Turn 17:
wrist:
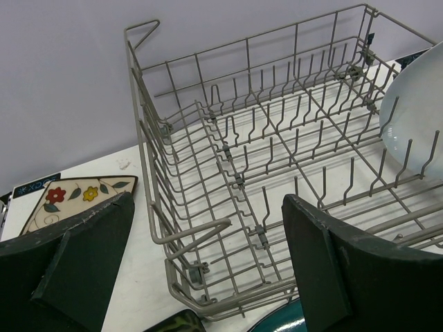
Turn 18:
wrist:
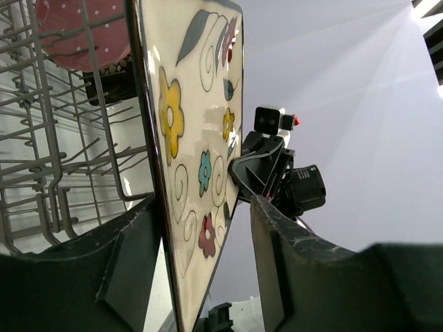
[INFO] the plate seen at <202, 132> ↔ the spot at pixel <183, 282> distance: 3.8 inches
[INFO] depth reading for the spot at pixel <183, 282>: 6.3 inches
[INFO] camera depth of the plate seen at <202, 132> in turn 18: 7.2 inches
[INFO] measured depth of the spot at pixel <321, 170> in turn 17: 19.4 inches
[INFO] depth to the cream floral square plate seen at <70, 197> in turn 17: 22.2 inches
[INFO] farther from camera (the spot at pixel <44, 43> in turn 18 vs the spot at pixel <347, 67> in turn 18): the spot at pixel <347, 67> in turn 18
